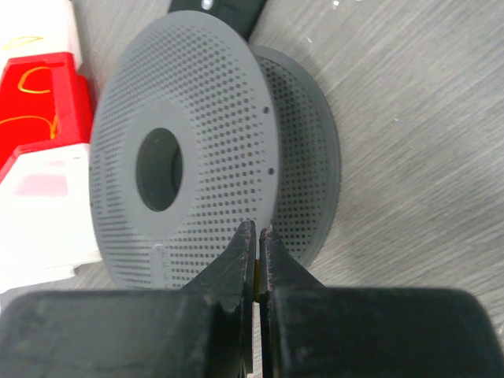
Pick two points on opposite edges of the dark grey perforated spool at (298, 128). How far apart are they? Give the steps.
True span: about 13.4 cm
Endpoints: (290, 58), (314, 257)
Span in the image = sqrt((314 - 290)^2 + (257 - 58)^2) = 200 px
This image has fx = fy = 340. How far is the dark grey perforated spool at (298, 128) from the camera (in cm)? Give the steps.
Depth = focal length * true span / span in the image = 340 * 13.4 / 200 = 22.8 cm
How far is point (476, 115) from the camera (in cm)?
16.6
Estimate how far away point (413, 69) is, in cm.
18.5
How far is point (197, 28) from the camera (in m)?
0.196
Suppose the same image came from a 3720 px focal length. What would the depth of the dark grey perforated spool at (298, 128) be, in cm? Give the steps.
Depth = focal length * true span / span in the image = 3720 * 13.4 / 200 = 249.2 cm
